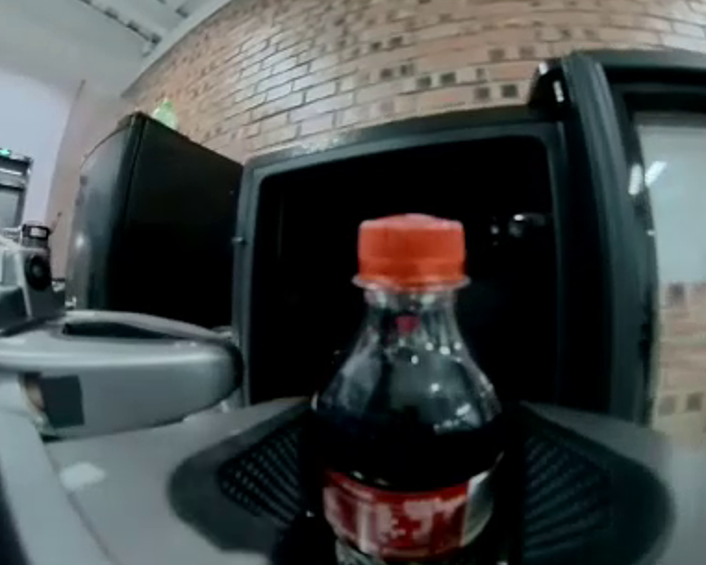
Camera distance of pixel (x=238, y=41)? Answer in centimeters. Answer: 105cm
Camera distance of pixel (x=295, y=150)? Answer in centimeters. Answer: 30cm
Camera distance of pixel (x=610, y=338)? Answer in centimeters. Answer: 10cm
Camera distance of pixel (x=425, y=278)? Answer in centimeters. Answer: 6cm
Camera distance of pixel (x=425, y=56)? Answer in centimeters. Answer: 61cm
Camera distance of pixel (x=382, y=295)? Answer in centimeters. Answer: 7cm
